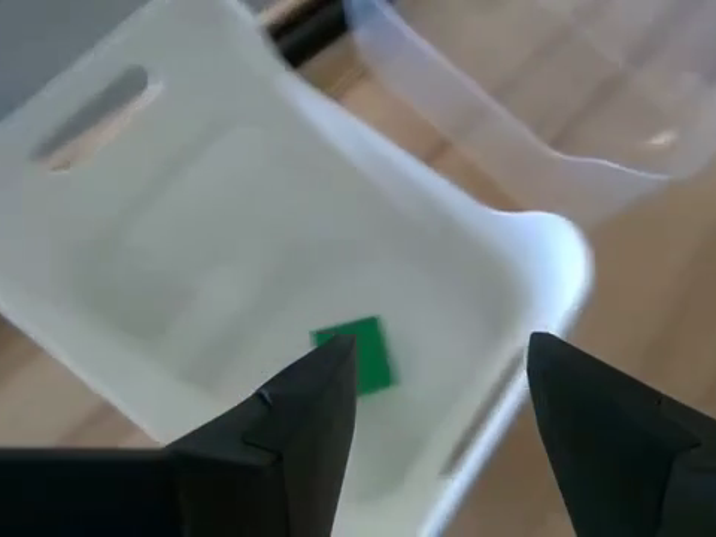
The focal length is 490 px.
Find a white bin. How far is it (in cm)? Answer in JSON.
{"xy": [227, 269], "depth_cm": 23.8}
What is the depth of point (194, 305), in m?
0.23
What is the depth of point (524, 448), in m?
0.23
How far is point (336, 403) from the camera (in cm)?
8.0
